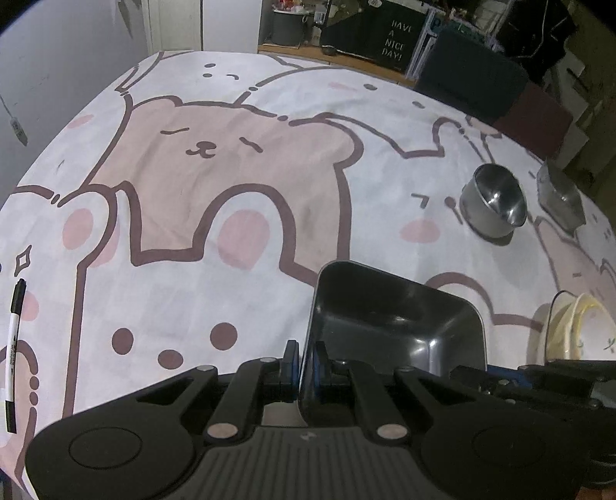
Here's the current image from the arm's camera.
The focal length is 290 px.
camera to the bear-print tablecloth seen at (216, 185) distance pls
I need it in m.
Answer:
I'd estimate 0.264 m.
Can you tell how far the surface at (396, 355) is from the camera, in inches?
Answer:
Somewhere near 8.4 in.
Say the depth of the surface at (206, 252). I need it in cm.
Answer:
Roughly 23.2 cm.
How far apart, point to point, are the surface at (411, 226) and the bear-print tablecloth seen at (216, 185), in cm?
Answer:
Approximately 20.2 cm.
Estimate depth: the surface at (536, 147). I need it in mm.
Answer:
Approximately 1440 mm.
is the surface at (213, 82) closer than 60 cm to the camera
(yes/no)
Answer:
Yes.
